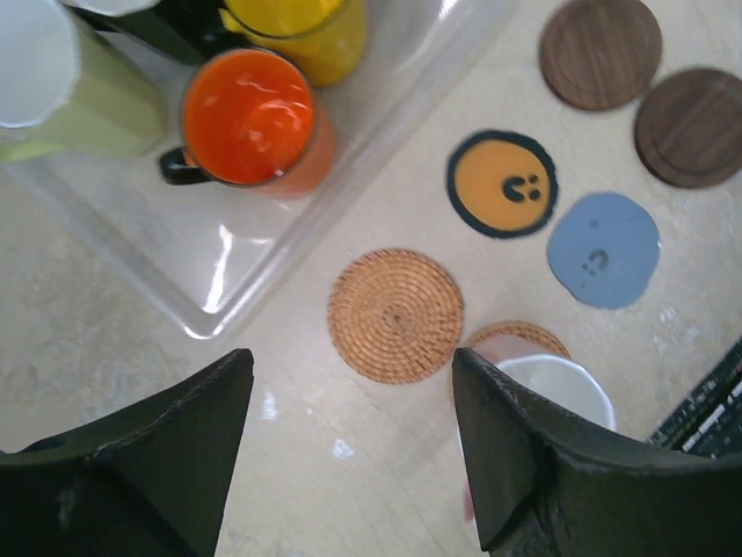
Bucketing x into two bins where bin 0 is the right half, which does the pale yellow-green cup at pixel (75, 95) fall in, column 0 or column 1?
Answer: column 1
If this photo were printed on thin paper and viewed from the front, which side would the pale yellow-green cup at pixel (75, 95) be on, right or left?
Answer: left
